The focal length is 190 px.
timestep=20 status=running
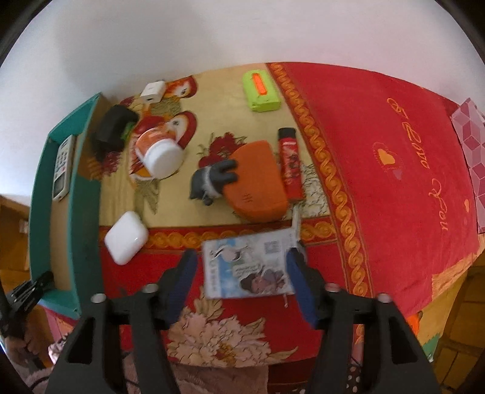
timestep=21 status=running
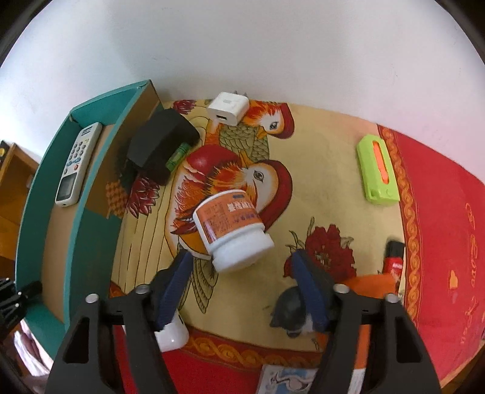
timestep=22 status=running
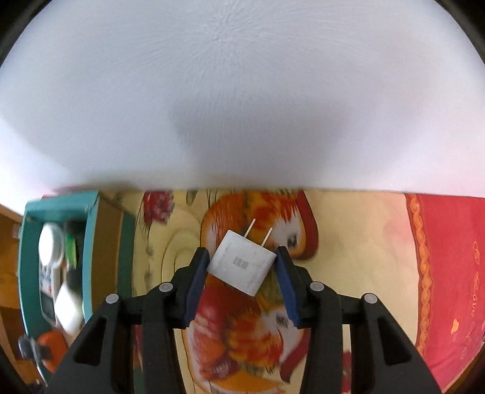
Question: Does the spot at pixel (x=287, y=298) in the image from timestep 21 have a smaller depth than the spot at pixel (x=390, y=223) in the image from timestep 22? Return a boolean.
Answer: true

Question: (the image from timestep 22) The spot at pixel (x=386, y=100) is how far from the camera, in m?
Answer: 0.070

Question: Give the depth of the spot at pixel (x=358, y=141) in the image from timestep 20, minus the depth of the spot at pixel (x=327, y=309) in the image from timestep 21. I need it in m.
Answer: 0.118

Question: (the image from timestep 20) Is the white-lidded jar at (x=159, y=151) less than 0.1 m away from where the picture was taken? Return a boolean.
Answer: false

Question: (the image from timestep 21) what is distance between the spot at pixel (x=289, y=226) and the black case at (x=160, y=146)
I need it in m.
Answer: 0.129

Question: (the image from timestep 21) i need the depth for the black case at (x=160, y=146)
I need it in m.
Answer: 0.148

